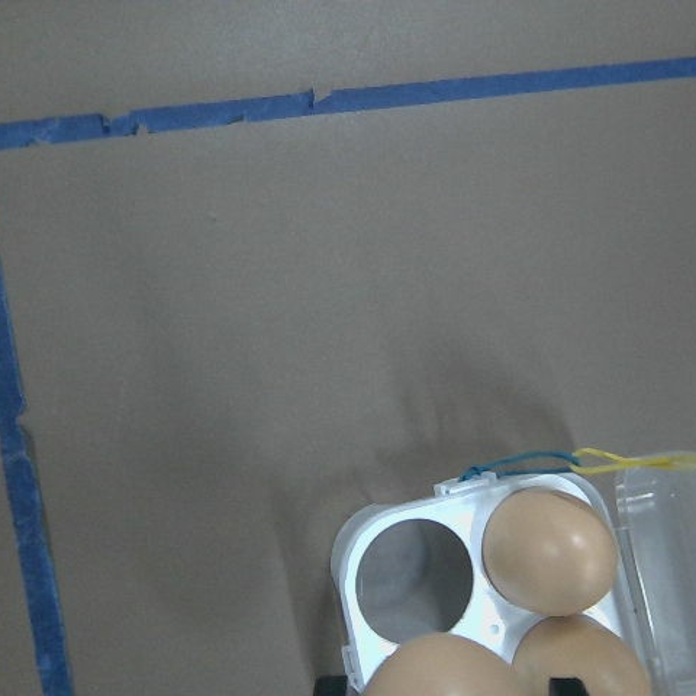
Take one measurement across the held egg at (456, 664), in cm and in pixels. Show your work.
Real size ≈ 3.2 cm
Opposite edges: (382, 664), (509, 664)
Size in the image = 509 − 382 = 127 px
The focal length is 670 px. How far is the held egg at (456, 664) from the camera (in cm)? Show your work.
Depth = focal length × real size / size in the image = 670 × 3.2 / 127 = 16.9 cm
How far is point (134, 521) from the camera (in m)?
0.240
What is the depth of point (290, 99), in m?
0.275
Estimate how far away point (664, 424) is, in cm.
30.1
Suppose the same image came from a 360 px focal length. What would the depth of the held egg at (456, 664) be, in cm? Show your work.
Depth = focal length × real size / size in the image = 360 × 3.2 / 127 = 9.1 cm
